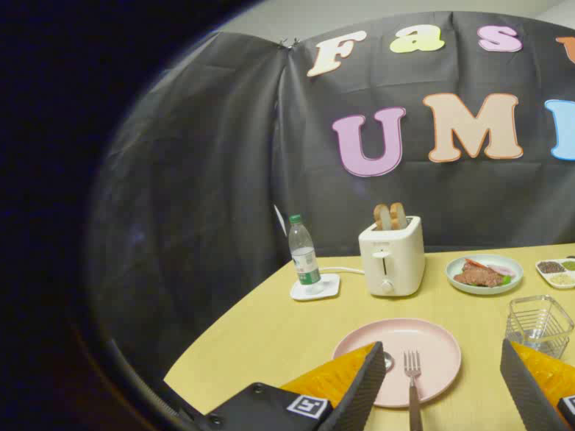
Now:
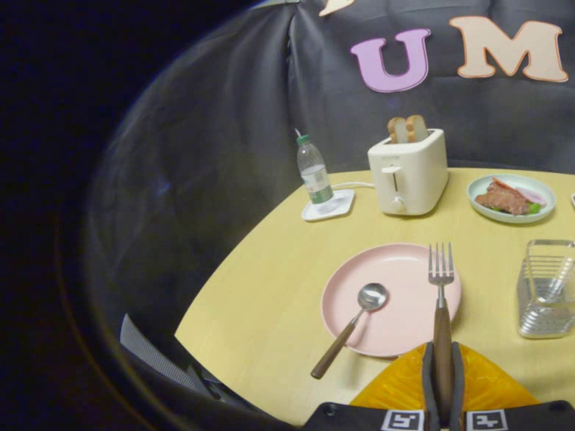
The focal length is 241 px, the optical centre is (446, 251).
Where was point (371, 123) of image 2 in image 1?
[348, 209]
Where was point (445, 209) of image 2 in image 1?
[427, 289]
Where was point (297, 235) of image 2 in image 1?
[289, 312]
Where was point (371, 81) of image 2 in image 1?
[350, 163]
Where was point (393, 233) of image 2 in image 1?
[383, 312]
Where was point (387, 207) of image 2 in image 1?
[377, 289]
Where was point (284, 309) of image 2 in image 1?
[289, 378]
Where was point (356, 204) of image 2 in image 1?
[343, 287]
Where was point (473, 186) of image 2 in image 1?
[449, 267]
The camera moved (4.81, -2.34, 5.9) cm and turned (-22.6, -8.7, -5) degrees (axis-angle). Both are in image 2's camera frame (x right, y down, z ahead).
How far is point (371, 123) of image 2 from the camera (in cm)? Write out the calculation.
In image 1: (348, 209)
Lens distortion: too large to triangulate
Estimated depth: about 71.8 cm
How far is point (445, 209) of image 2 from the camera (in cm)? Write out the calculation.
In image 1: (427, 289)
Lens distortion: too large to triangulate
Estimated depth: about 54.8 cm
